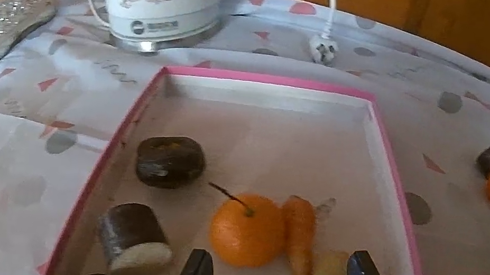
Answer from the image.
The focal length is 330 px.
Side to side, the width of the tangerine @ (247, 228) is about 3.8 cm.
